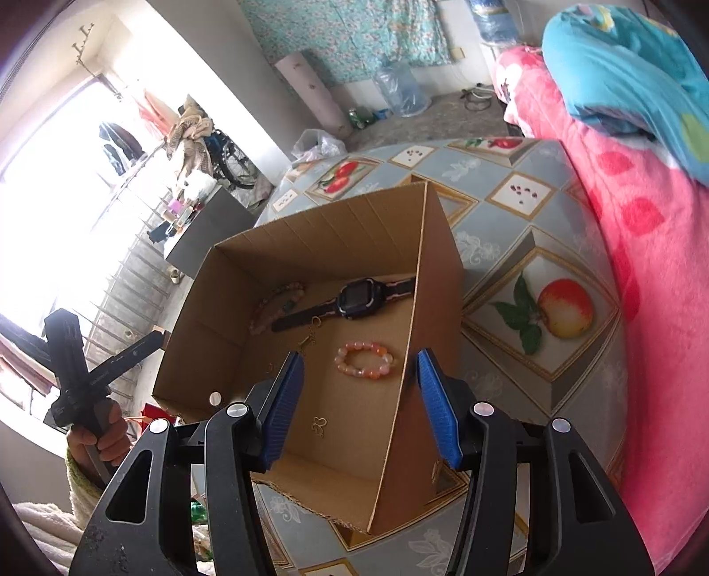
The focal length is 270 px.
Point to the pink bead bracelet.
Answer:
(365, 359)

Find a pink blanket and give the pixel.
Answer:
(643, 275)

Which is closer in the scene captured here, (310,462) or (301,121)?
(310,462)

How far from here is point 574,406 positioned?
145 millimetres

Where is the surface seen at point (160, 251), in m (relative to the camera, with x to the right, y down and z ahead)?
(-1.911, -0.376, 2.048)

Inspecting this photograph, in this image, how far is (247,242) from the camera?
311 mm

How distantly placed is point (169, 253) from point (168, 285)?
1.14 meters

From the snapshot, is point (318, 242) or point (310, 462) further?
point (318, 242)

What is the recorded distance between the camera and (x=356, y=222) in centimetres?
24.2

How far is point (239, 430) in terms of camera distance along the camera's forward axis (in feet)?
0.21

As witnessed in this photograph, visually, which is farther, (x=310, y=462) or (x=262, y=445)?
(x=310, y=462)

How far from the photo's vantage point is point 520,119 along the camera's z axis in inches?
16.05

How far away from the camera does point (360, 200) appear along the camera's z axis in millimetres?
217

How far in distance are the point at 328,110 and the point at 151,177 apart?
1842mm

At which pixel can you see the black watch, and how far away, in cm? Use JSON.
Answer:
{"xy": [355, 299], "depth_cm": 28.9}

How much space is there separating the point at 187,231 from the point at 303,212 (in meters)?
1.43

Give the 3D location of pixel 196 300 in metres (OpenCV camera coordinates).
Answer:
(-0.214, 0.012, 0.305)

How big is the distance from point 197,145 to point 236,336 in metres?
1.94

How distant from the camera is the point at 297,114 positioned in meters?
1.70

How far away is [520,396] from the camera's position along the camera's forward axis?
0.17 metres
